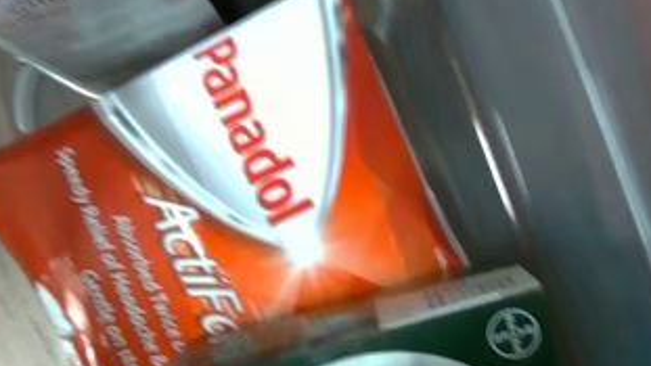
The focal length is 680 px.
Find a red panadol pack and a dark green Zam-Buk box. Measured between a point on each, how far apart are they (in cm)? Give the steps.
Red panadol pack: pixel (210, 208), depth ≈ 12.2 cm
Dark green Zam-Buk box: pixel (428, 364), depth ≈ 9.9 cm
Gap across the image ≈ 4.3 cm
Depth gap = 12.2 - 9.9 = 2.3 cm
Straight-line distance = √(gap across the image² + depth gap²) = √(4.3² + 2.3²) = 4.9 cm
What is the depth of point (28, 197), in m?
0.13
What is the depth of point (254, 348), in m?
0.11
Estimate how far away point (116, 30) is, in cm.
12.2
